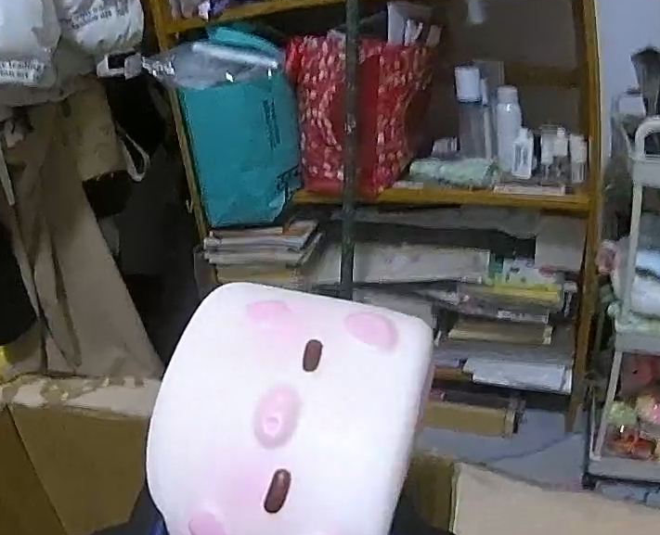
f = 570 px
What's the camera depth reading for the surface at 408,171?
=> approximately 93.2 centimeters
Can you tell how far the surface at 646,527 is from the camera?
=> approximately 28.5 centimeters
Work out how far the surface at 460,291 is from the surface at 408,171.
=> approximately 21.5 centimeters
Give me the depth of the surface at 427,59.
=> approximately 86.2 centimeters
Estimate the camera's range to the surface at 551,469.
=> approximately 87.4 centimeters
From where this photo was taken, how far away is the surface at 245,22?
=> approximately 87.1 centimeters
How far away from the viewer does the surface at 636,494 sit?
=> approximately 77.5 centimeters
